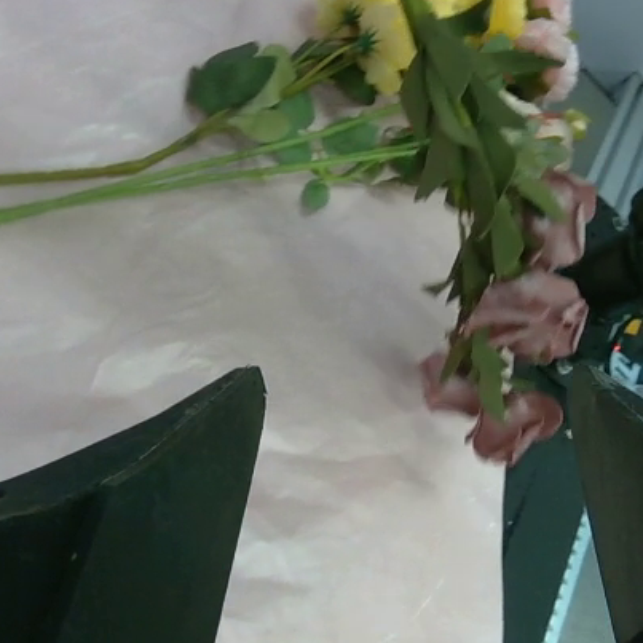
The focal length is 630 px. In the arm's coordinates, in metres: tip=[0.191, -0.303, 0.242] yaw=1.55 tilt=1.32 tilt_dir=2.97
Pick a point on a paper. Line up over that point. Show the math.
Paper: pixel (47, 37)
Where the gripper would land: (197, 484)
Error right in the image: about -0.121 m
Error up in the image: about 0.240 m
Image right, in the arm's axes = (cos(yaw), sin(yaw)) = (cos(1.55), sin(1.55)) = (0.021, 1.000)
Image up, in the arm's axes = (-sin(yaw), cos(yaw)) = (-1.000, 0.021)
Move = error right * image right + error up * image up = -0.121 * (0.021, 1.000) + 0.240 * (-1.000, 0.021) = (-0.243, -0.116) m
Target = tip + move = (0.191, -0.303) + (-0.243, -0.116) = (-0.052, -0.419) m
Distance to move = sqrt((-0.243)^2 + (-0.116)^2) = 0.269 m
Lined up to begin with (within 0.02 m)? 0.269 >= 0.02, so no
